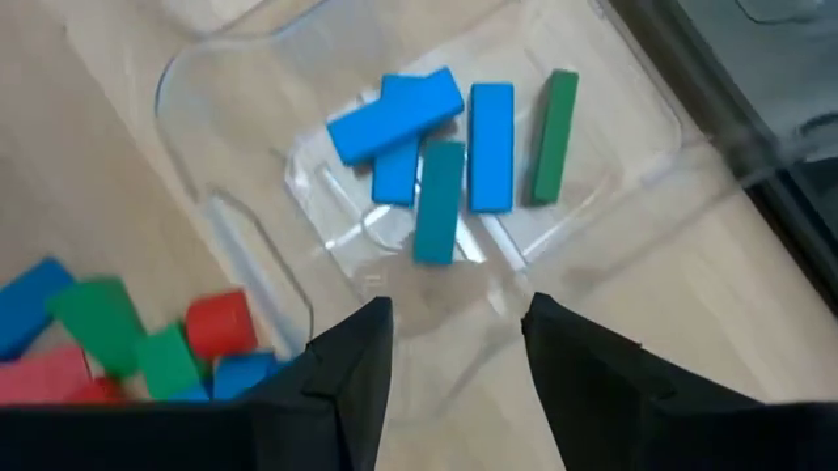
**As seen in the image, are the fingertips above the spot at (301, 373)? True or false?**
true

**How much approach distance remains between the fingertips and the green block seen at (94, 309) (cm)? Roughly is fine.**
12 cm

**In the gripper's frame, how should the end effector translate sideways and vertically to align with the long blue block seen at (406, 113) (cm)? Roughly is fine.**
2 cm left; 4 cm up

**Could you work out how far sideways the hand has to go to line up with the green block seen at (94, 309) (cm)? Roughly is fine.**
20 cm left

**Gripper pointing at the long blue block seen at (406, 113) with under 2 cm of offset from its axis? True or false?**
false

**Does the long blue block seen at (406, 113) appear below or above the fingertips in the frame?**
above

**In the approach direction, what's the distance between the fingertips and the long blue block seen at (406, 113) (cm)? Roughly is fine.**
15 cm

